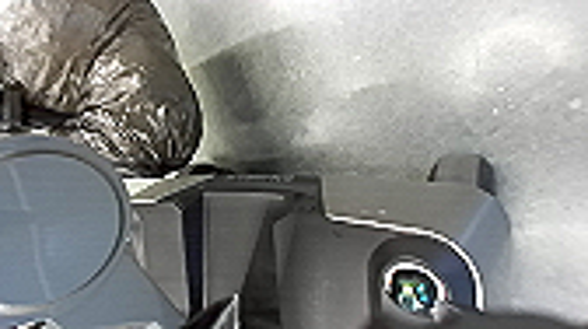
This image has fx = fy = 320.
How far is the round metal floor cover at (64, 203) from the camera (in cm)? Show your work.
True size ≈ 12.1 cm
Edges: (64, 141), (64, 295)
Size in pixels = 295 − 141 = 154 px
Depth = focal length × true size / size in pixels = 320 × 12.1 / 154 = 25.1 cm
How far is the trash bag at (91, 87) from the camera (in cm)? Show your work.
True size ≈ 24.5 cm
Edges: (26, 87), (187, 87)
Size in pixels = 187 − 26 = 161 px
Depth = focal length × true size / size in pixels = 320 × 24.5 / 161 = 48.7 cm
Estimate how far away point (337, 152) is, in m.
0.62
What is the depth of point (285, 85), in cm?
65.4
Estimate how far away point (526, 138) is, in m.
0.45
